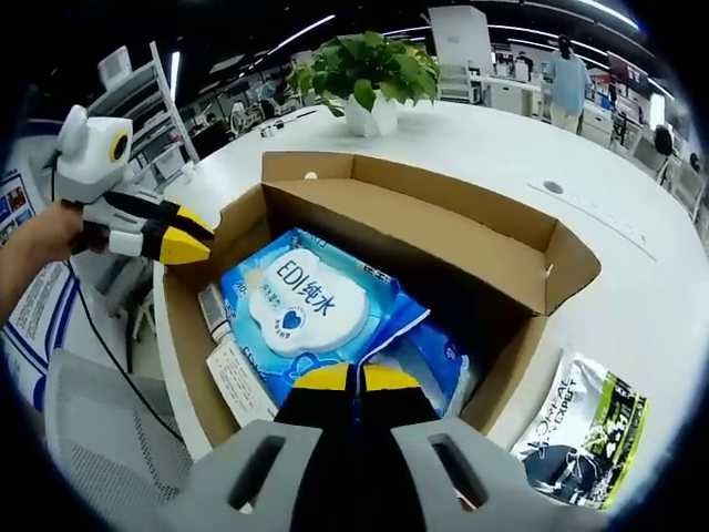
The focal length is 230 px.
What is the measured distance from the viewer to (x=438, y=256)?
12.1cm

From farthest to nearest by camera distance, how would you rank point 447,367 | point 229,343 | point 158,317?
point 158,317, point 229,343, point 447,367

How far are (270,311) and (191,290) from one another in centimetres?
14.8

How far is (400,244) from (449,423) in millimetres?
102

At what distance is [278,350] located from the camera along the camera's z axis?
13.6 centimetres

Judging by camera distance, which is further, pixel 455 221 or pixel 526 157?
pixel 526 157

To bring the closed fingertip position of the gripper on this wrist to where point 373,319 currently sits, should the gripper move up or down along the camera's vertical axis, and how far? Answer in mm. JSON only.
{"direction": "up", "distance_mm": 20}

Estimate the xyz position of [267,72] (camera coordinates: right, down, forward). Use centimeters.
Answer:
(-228.8, -493.1, 426.2)

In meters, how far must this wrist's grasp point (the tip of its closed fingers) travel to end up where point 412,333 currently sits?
0.026

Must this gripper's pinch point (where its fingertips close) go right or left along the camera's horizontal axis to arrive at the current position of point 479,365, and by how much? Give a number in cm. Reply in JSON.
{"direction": "right", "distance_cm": 6.8}

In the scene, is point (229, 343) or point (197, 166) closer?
point (229, 343)

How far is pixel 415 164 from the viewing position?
0.388 metres

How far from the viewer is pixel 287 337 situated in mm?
142

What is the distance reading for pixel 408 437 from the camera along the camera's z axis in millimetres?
52

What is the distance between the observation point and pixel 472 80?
6.694 ft

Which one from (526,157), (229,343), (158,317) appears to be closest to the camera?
(229,343)

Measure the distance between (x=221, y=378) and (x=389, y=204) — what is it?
20.4 cm

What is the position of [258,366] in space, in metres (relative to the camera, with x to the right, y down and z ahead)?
(-0.062, 0.067, 0.131)

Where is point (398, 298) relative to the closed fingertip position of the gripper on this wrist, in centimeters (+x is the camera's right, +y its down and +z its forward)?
(1.5, -3.3, 1.3)

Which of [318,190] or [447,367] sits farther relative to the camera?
[318,190]

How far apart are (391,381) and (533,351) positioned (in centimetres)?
6.4

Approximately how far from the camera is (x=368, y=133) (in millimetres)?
546

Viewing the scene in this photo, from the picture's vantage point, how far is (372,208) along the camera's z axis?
0.191 meters

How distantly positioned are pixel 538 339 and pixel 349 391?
0.284 ft

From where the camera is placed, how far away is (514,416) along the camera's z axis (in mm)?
114

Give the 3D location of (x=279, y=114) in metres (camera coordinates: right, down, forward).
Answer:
(-1.745, -3.394, 4.409)
